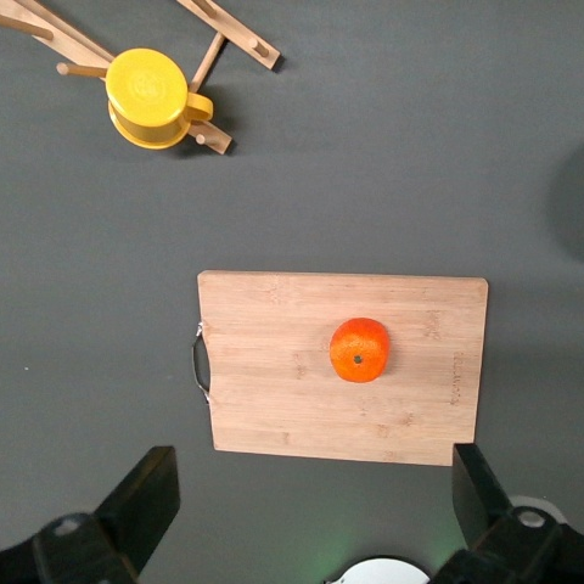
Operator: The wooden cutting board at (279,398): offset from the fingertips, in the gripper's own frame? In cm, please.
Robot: 7.4 left / 9.9 down / 41.1 forward
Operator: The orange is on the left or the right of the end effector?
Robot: right
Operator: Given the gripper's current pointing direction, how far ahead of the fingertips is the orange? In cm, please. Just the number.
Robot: 33.2
